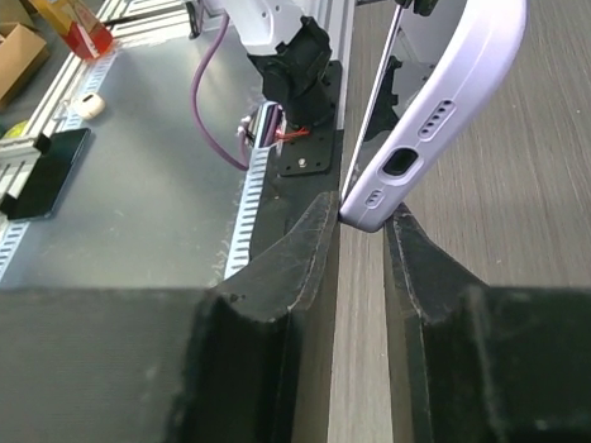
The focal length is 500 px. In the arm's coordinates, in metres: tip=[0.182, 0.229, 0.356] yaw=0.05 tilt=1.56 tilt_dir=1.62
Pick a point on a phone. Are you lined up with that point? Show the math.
Phone: at (476, 61)
Where the gripper would land if lowered vertically: (460, 429)
Offset right in the image ≈ 0.037 m
Offset up in the image ≈ -0.014 m, after correcting for the viewing angle (in raw pixels, the point is above the landing spot)
Image right, in the arm's axes = (cos(yaw), sin(yaw)) = (cos(0.05), sin(0.05)) = (0.999, 0.050)
Image up, in the arm's axes = (-sin(yaw), cos(yaw)) = (-0.050, 0.999)
Move = offset right · image right + offset up · image up = 0.037 · (0.999, 0.050) + (-0.014) · (-0.050, 0.999) = (0.038, -0.012) m
New position = tip + move = (0.182, 0.229) + (0.038, -0.012) = (0.220, 0.217) m
Length of the move = √(0.038² + (-0.012)²) = 0.040 m
Lined up (within 0.02 m)? 0.040 ≥ 0.02, so no
